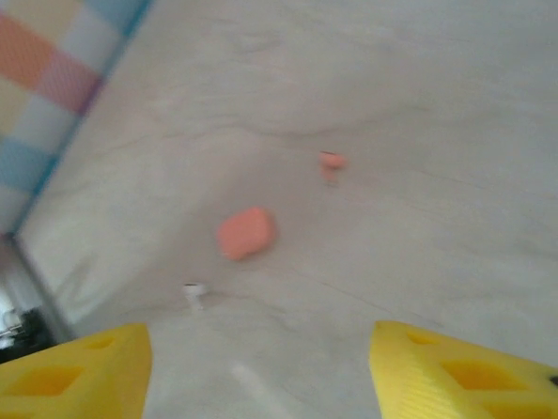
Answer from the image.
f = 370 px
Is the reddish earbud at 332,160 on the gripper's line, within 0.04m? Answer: no
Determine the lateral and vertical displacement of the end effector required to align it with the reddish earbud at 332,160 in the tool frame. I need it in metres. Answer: right: 0.073m, down: 0.047m
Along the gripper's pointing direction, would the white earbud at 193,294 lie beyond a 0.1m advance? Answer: yes
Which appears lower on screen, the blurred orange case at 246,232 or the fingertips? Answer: the fingertips
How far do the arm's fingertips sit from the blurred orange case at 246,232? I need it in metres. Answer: around 0.278m
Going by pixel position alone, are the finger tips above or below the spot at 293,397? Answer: above
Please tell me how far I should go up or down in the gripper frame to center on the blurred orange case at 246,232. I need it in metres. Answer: down: 0.118m
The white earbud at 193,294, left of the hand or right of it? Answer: left
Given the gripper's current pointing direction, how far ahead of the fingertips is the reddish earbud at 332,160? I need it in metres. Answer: around 0.267m
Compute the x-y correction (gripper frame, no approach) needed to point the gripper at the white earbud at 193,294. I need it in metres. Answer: left: 0.066m, down: 0.192m
